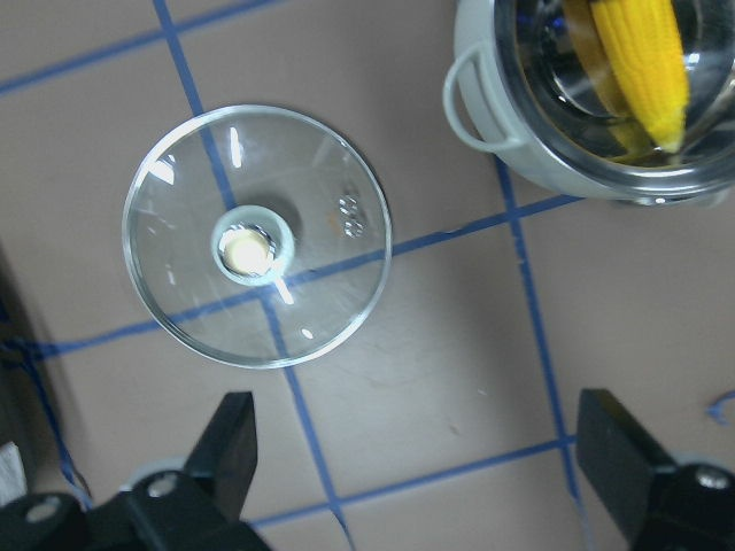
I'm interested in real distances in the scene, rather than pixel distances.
From point (152, 528) to point (637, 144) it is 0.435 m.
The distance from the camera to point (637, 144) comes out to 0.419 m.
The distance of point (633, 158) from point (396, 46) is about 0.211 m.
Measured from the camera, point (396, 46) is 0.450 m away.
Along the camera's viewing axis, point (302, 178) is 0.471 m out.
The Euclidean distance from point (587, 204) to point (302, 178) measures 0.255 m.
Point (633, 158) is at a depth of 0.411 m.
